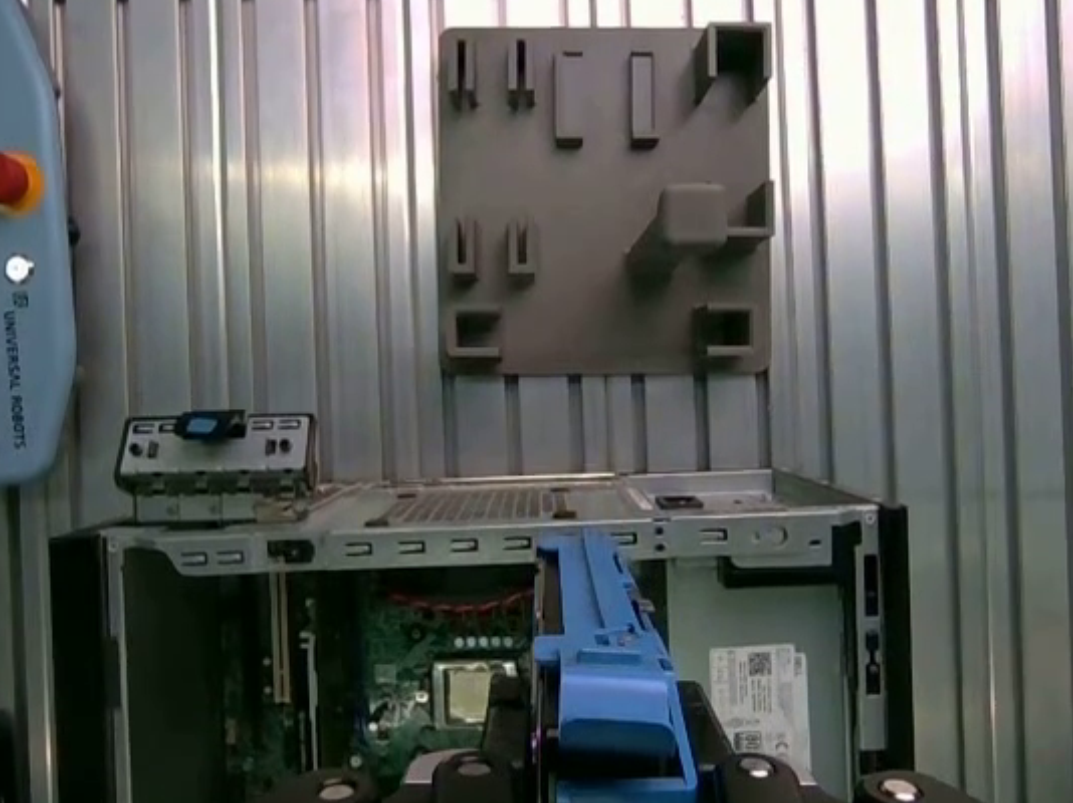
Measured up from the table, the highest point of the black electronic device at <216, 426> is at 0.145 metres.
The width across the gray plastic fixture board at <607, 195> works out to 0.201 metres.
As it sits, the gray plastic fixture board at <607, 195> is 0.147 metres tall.
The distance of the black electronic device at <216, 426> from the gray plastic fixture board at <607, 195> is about 0.268 metres.
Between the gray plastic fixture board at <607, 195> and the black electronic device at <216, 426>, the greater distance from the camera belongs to the gray plastic fixture board.
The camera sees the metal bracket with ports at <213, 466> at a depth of 0.363 metres.
